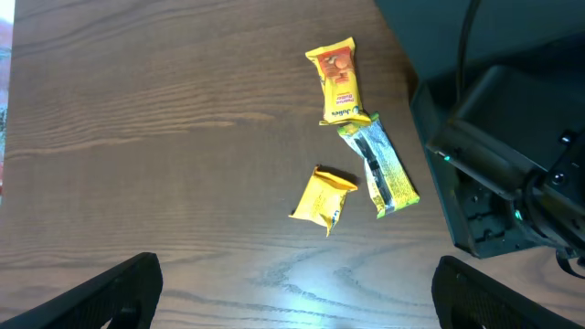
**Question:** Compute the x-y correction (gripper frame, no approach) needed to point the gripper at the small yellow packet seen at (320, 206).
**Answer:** 3.1 centimeters to the right / 13.3 centimeters down

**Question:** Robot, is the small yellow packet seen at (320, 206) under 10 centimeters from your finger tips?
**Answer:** No

